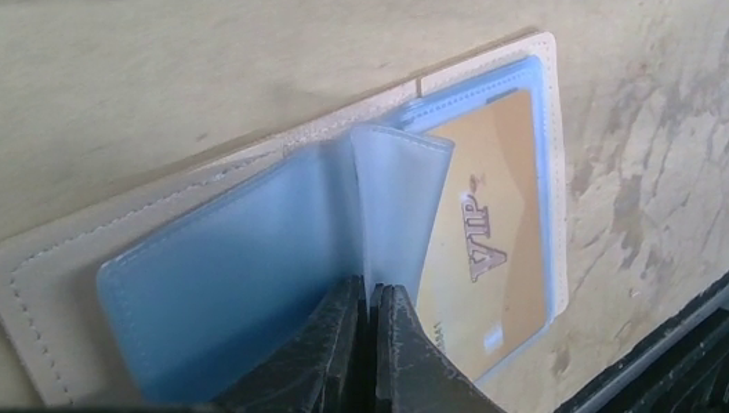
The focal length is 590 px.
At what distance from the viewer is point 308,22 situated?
0.129 m

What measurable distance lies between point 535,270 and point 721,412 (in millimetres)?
255

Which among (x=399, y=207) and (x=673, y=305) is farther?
(x=673, y=305)

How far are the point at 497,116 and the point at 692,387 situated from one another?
0.270 meters

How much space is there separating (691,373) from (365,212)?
30.8 cm

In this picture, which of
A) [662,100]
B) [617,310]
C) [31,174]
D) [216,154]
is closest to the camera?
[31,174]

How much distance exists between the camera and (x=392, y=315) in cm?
11.4

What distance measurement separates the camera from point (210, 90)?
4.65 inches

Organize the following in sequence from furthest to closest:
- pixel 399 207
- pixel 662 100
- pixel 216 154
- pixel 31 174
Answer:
1. pixel 662 100
2. pixel 399 207
3. pixel 216 154
4. pixel 31 174

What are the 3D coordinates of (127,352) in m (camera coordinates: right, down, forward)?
(-0.044, 0.027, 0.114)

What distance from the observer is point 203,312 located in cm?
12.2

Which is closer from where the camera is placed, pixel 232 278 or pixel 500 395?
pixel 232 278

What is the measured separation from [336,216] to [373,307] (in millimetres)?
23

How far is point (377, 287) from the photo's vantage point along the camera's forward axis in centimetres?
14.5

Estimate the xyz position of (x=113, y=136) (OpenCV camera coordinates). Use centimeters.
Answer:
(-4.5, -1.3, 10.9)

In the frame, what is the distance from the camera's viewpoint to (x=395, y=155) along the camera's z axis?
0.146 metres

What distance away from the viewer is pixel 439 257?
165mm

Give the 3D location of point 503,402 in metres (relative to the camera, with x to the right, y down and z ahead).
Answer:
(0.053, 0.074, 0.223)

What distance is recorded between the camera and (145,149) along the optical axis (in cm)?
11.3

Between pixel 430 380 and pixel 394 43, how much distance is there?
90 mm

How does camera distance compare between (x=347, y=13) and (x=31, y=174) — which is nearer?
(x=31, y=174)

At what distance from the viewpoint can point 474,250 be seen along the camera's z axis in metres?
0.176

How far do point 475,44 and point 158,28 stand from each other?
0.090 metres
